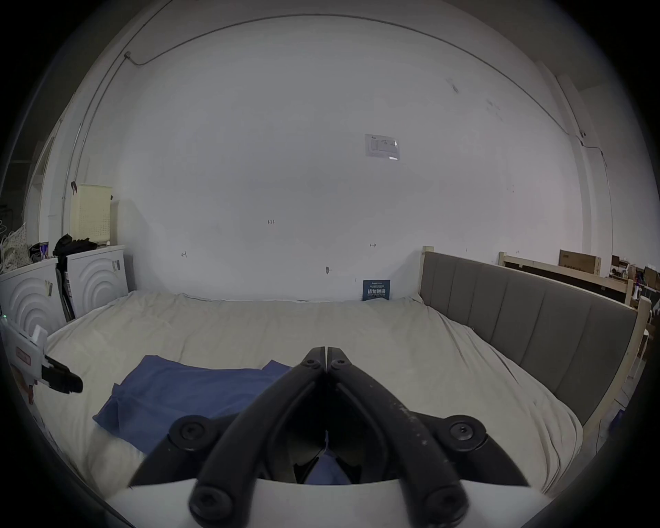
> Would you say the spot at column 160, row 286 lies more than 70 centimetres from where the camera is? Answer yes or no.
yes
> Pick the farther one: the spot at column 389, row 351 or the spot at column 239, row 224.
spot at column 239, row 224
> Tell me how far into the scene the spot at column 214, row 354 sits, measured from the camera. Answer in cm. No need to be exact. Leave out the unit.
52
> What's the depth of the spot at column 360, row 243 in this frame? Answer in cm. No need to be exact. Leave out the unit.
116
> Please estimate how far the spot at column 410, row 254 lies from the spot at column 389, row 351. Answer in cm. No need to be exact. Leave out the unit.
76
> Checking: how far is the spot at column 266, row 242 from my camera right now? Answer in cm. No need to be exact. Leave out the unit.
112
